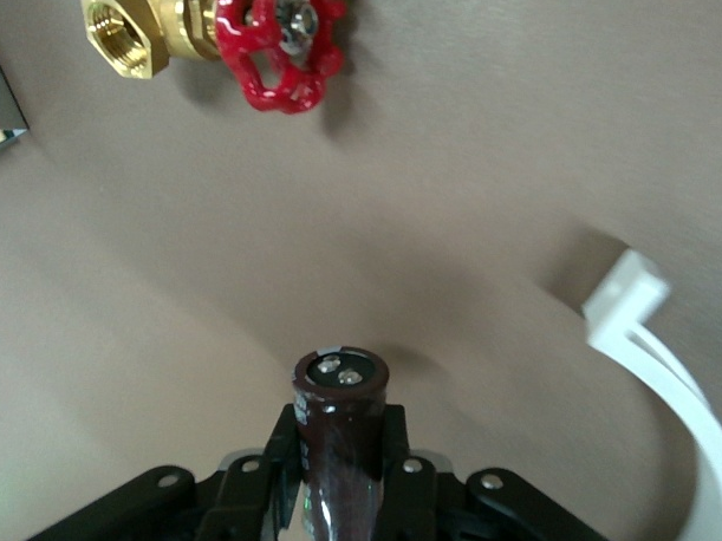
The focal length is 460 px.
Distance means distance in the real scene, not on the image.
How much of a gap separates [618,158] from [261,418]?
0.583 feet

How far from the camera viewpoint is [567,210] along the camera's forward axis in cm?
14.4

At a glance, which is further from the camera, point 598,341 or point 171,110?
point 171,110

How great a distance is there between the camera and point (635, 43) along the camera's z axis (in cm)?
12.6

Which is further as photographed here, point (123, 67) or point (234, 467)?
point (123, 67)

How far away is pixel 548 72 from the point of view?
13.5 centimetres

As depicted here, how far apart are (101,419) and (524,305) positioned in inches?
9.09

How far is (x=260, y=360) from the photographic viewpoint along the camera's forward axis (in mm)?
202

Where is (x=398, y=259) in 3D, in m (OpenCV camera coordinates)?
(0.014, -0.004, 0.168)

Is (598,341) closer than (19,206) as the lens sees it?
Yes

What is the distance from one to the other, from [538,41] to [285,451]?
0.458 feet

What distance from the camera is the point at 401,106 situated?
152 millimetres

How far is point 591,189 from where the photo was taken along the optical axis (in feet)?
0.459

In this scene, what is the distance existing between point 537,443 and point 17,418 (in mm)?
295

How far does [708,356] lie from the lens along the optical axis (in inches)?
5.61

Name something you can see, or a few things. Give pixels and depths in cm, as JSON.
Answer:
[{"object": "red-handled brass valve", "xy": [225, 37], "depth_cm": 11.4}]

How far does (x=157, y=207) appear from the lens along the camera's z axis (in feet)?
0.645

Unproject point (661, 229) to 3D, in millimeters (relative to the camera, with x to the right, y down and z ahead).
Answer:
(92, -12, 137)
